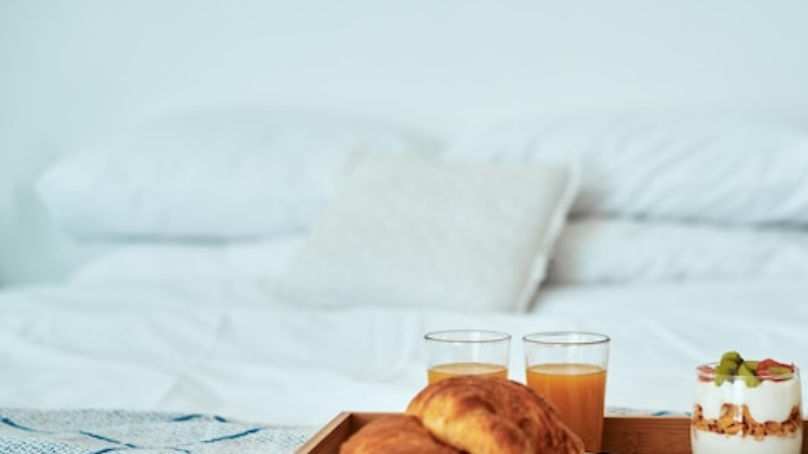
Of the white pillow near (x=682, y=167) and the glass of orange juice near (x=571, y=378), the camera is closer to the glass of orange juice.
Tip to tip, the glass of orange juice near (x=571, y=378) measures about 0.09 m.
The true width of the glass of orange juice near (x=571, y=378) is 0.06 m.
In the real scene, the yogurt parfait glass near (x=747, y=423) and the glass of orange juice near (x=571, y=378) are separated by 0.14 m, point to point.
